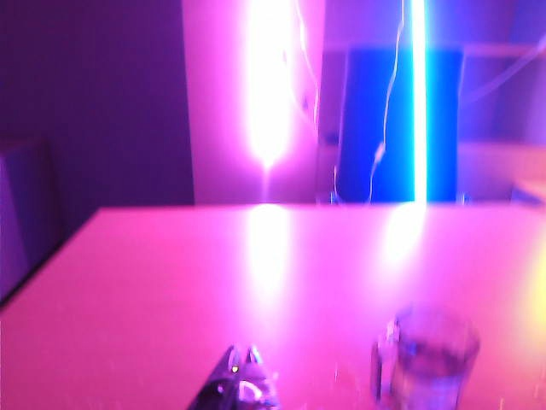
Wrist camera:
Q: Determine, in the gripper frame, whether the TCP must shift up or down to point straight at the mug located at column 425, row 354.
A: down
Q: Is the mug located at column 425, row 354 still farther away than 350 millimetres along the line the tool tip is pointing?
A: No
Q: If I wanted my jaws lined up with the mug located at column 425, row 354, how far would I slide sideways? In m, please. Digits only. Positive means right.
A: +0.152
